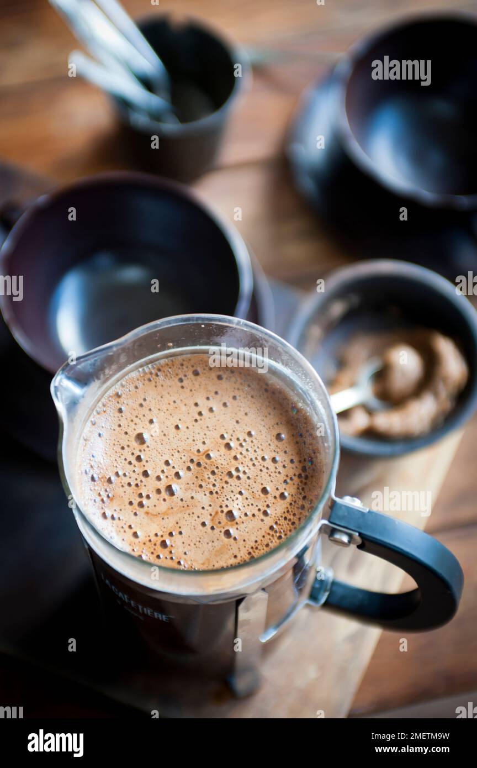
Input: Work out how far the black ceramic cup at (191, 96) is from the camera's viewpoint. (in millimetres) A rough figure will do.
Output: 652 mm.
Input: So how far away from us is the metal clamp at (340, 534) in this picture? (in millimetres) A rough figure will do.
Output: 416 mm.
Input: Find the depth of point (36, 220). (in millimetres) A rough figure will do.
Output: 551 mm.
